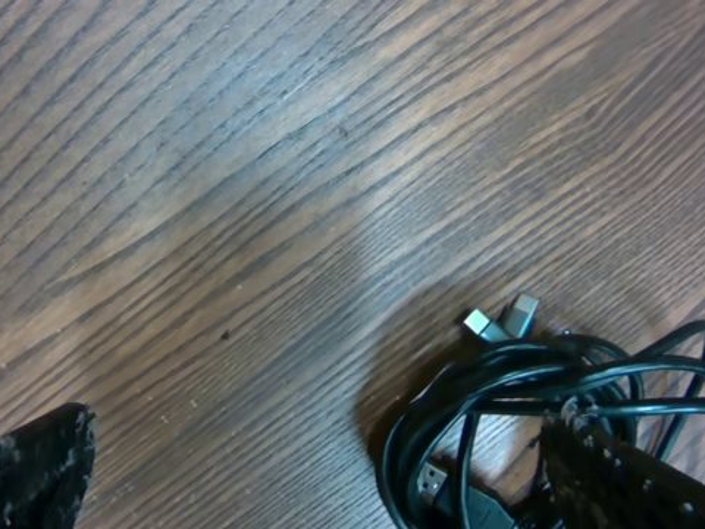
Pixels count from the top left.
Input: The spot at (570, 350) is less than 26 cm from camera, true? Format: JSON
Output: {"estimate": true}
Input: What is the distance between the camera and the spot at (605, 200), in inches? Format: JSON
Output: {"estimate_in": 7.6}
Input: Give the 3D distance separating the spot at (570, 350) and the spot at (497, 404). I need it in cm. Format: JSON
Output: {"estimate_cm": 3.1}
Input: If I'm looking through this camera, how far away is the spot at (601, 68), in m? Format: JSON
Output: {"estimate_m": 0.187}
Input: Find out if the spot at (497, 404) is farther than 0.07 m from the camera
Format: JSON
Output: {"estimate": true}
